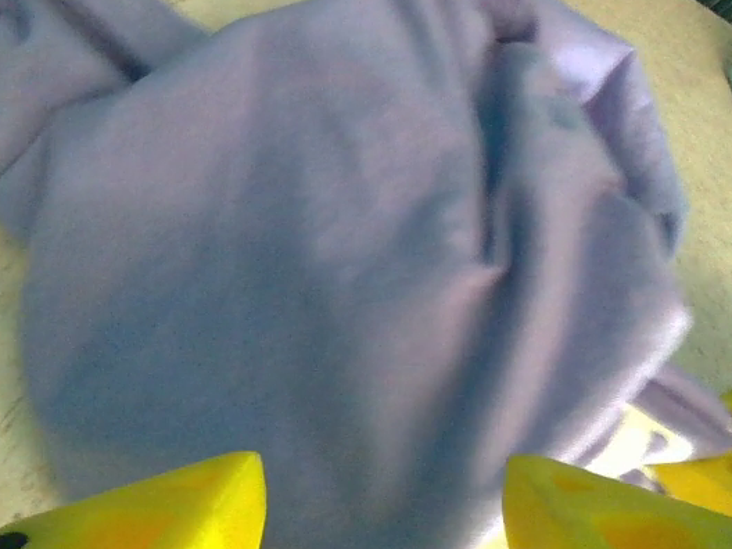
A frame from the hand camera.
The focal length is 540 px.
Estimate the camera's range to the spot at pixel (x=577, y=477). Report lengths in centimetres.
The depth is 7.8 centimetres.
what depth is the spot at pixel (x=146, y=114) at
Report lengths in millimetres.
Depth: 179 millimetres.
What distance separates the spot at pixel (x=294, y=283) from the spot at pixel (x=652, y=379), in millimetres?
It's about 117 millimetres.
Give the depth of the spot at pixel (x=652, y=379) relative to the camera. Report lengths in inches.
The depth is 6.6 inches.
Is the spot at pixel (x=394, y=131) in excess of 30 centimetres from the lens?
no
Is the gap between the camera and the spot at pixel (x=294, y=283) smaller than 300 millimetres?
yes
